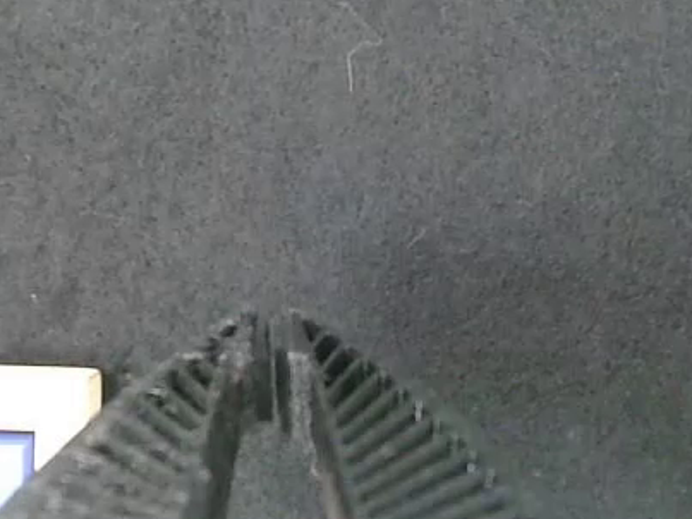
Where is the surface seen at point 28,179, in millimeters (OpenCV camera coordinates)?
(-64, -16, 156)

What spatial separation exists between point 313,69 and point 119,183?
45 millimetres

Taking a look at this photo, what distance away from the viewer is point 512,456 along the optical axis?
16.0cm

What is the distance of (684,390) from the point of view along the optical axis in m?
0.16

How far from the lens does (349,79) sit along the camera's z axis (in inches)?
6.18

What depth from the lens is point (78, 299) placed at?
0.16 meters

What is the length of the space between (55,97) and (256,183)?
0.144ft

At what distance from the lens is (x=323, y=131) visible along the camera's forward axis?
15.7 cm

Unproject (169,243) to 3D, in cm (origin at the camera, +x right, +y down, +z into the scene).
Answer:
(-3.6, -0.3, 15.7)

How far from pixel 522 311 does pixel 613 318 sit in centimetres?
1.8

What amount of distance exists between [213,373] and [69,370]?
0.05m

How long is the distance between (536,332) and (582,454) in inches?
1.04

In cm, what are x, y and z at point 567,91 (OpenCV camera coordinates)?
(4.5, -3.4, 15.8)

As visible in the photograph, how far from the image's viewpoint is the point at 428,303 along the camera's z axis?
15.9 centimetres

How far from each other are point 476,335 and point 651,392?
0.04m

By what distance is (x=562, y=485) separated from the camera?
0.16m

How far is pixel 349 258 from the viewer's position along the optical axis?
6.23 inches

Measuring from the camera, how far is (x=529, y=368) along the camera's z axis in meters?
0.16
